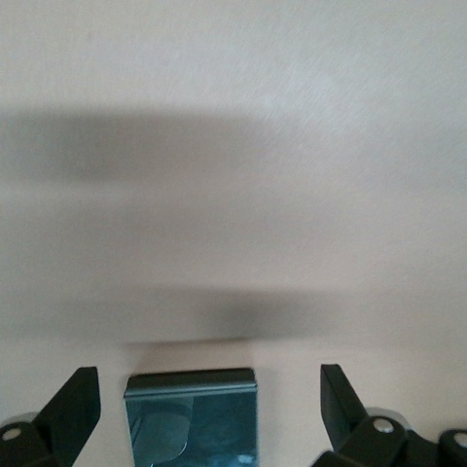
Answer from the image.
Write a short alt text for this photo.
A glossy, dark teal rectangular object sits between two black gripper fingers against a pale, softly shadowed surface.

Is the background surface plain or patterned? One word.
Plain

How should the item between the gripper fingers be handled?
Grip it gently by its sides so its shiny face doesn't get scratched or smudged.

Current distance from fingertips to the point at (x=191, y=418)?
0.060 meters

